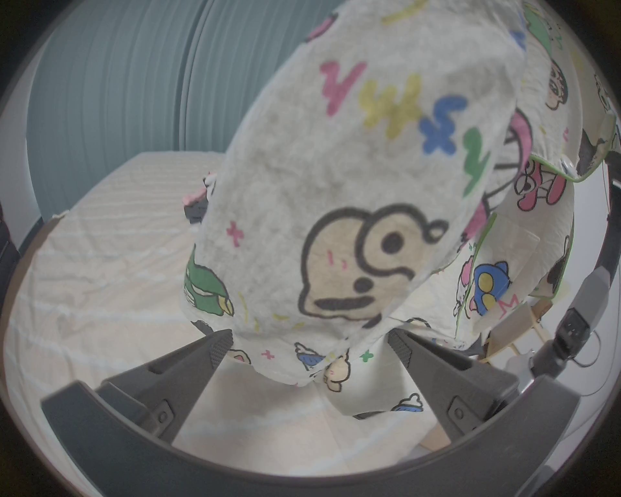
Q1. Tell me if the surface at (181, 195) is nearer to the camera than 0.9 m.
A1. Yes.

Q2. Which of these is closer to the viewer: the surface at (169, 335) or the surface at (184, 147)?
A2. That's the surface at (169, 335).

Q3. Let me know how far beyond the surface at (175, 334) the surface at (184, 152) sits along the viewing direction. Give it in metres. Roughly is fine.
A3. Approximately 0.63 m.

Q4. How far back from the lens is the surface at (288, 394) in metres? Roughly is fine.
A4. Estimated at 0.17 m.

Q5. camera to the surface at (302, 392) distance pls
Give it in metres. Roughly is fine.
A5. 0.17 m.

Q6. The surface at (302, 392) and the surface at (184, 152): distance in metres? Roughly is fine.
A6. Best guess: 1.28 m.

